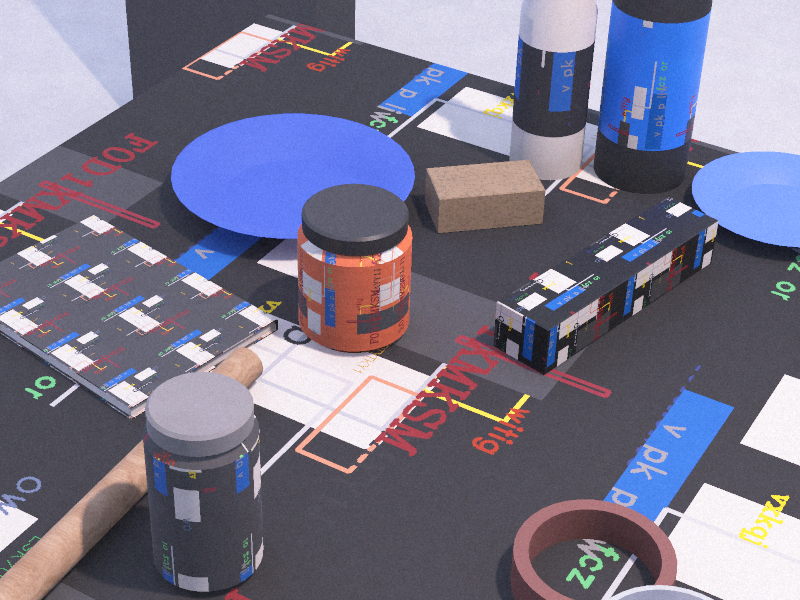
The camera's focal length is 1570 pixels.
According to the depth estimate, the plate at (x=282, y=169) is 127 centimeters from the camera.
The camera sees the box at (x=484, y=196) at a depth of 120 centimeters.
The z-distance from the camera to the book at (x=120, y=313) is 109 centimeters.
